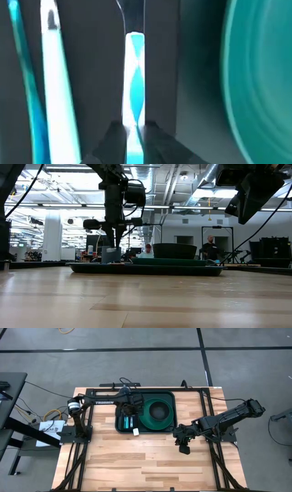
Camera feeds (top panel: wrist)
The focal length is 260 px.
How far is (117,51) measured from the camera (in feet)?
0.552

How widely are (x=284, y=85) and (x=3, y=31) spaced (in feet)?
0.656

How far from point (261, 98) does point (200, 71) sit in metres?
0.051

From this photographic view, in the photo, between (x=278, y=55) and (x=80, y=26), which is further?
(x=278, y=55)

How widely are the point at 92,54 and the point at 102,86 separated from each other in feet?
0.079

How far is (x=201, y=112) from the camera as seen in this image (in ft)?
0.645

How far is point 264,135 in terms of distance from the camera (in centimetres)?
19.8

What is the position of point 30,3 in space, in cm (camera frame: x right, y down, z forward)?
(-7.1, -4.8, 15.0)

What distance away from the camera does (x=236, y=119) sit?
17.9 centimetres

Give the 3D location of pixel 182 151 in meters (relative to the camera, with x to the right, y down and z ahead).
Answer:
(0.011, 0.021, 0.080)

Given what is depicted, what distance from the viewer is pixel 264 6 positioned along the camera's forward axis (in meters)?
0.176

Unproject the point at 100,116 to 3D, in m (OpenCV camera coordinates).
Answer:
(-0.033, 0.024, 0.179)

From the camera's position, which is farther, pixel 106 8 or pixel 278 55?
pixel 278 55

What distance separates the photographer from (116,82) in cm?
17.4

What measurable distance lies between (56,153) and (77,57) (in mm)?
73

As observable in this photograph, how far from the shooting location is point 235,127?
0.177m

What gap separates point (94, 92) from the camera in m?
0.178

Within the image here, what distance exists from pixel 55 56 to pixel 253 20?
0.130m

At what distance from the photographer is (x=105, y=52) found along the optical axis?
0.168 m

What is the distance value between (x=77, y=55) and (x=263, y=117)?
0.141 meters
